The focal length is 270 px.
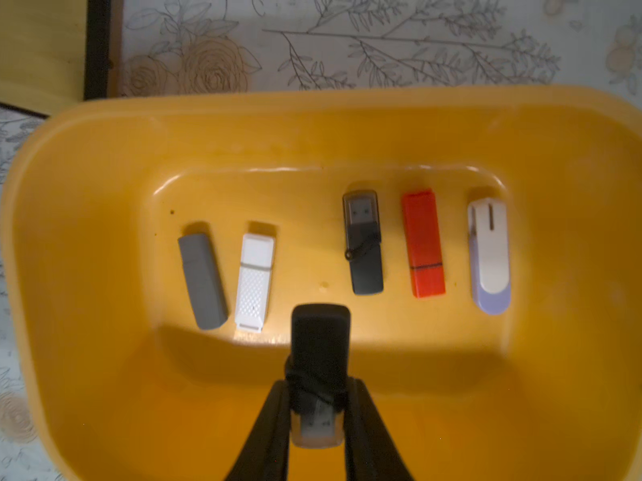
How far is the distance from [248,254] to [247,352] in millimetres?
63

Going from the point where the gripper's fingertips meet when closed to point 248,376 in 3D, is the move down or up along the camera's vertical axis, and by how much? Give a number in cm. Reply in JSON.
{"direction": "down", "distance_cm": 3.3}

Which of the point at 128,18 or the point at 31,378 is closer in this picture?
the point at 31,378

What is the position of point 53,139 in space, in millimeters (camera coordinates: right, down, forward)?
(-100, -35, 99)

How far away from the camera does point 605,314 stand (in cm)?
11.1

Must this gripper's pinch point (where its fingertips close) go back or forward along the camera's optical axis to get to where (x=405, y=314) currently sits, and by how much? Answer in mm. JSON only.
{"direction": "forward", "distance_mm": 68}

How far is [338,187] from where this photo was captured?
0.508 ft

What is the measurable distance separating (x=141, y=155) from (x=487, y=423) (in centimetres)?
22.6

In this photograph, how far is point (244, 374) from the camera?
17.6 centimetres

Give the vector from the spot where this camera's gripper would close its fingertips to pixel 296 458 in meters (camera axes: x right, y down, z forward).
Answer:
(-0.012, 0.054, 0.043)

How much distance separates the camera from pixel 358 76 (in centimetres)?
14.8

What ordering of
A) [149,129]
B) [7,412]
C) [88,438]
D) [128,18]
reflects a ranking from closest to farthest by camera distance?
1. [149,129]
2. [88,438]
3. [128,18]
4. [7,412]

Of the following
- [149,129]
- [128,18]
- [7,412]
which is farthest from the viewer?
[7,412]

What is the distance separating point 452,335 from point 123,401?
19.3 cm

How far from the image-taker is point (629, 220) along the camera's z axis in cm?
9.9

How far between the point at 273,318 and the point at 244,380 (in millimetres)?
45

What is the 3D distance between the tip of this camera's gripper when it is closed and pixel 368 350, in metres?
0.080

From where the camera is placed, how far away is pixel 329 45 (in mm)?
147

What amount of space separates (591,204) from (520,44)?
0.087 meters

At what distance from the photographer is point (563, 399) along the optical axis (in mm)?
128

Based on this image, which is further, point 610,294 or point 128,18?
point 128,18

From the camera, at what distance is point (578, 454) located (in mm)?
116

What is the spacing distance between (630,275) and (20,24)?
313mm

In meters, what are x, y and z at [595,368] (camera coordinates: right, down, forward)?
(0.115, 0.050, 0.115)

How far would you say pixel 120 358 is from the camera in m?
0.158

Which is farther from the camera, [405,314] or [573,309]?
[405,314]

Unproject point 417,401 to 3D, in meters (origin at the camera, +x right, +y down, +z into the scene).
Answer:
(0.059, 0.092, 0.166)
